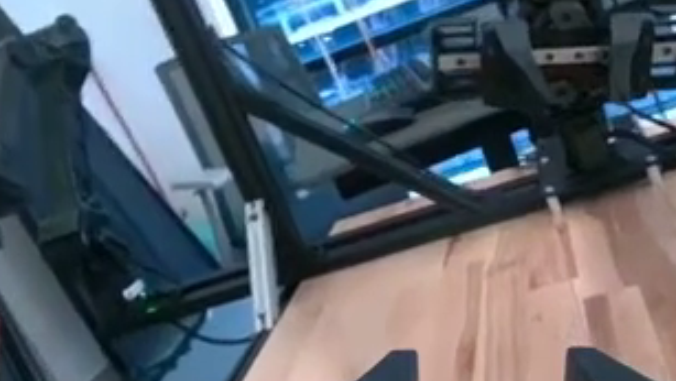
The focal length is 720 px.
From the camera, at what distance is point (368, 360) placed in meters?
0.600

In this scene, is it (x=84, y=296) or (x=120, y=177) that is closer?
(x=84, y=296)

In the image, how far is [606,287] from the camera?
54.6cm

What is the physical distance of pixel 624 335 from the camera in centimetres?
47.4

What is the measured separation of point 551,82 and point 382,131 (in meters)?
0.610

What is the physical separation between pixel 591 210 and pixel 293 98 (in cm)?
35.7

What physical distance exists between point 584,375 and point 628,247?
0.549 metres

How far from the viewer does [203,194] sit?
2.267 metres

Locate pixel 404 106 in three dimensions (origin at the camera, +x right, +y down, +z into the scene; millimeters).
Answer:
(108, -131, 1147)

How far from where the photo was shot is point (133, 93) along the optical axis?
12.033 feet

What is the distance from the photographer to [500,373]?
0.498 meters

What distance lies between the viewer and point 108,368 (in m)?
3.297

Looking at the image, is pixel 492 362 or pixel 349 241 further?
pixel 349 241

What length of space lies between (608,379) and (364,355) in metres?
0.539

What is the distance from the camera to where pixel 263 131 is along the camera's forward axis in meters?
0.829

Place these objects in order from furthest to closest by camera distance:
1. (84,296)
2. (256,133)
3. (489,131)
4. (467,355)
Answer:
(489,131) > (84,296) > (256,133) > (467,355)

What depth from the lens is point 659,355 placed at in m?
0.438

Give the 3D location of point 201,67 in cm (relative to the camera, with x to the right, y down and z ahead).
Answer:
(-14.1, -12.9, 80.2)

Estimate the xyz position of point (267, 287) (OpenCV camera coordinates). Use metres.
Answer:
(-0.074, 0.106, 0.788)

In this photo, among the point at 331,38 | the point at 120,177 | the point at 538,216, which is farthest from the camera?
the point at 331,38

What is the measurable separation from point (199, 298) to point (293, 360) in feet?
0.905

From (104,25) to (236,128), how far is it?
3031 mm

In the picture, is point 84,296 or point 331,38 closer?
point 84,296
